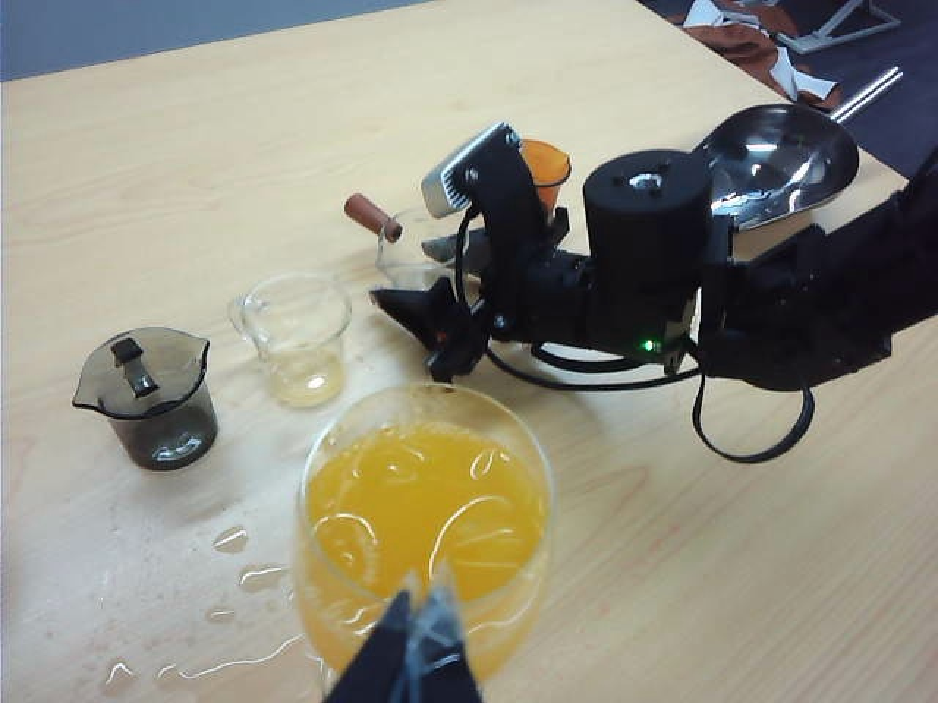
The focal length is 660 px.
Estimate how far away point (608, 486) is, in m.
0.403
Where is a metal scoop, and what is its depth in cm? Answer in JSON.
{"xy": [783, 160], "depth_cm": 61.0}
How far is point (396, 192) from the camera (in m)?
0.553
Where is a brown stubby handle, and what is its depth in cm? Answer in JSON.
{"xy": [362, 211], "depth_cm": 47.4}
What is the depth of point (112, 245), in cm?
47.5
